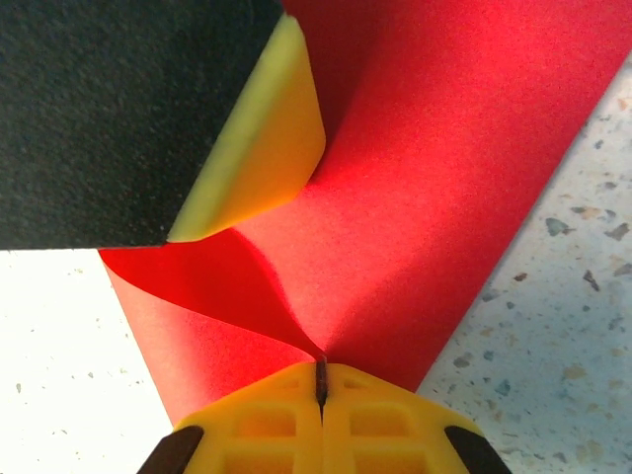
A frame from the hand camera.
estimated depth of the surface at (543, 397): 8.0 centimetres.
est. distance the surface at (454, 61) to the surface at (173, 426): 13.0 centimetres.
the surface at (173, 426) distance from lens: 12.5 centimetres.
